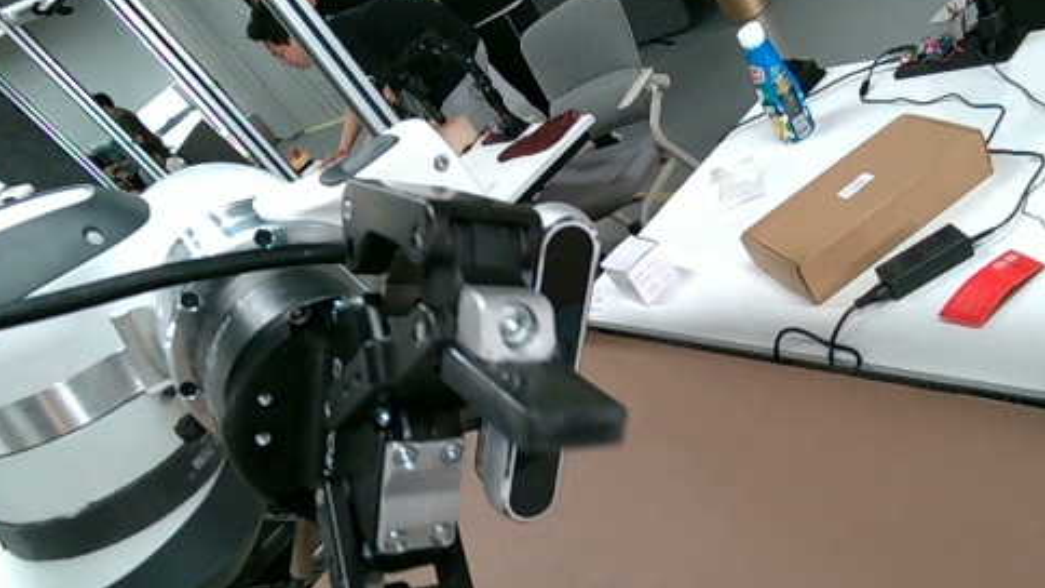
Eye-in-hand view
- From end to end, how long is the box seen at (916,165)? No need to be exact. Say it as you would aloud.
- thirty-one centimetres
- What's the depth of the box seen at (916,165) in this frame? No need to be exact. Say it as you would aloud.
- one hundred seven centimetres
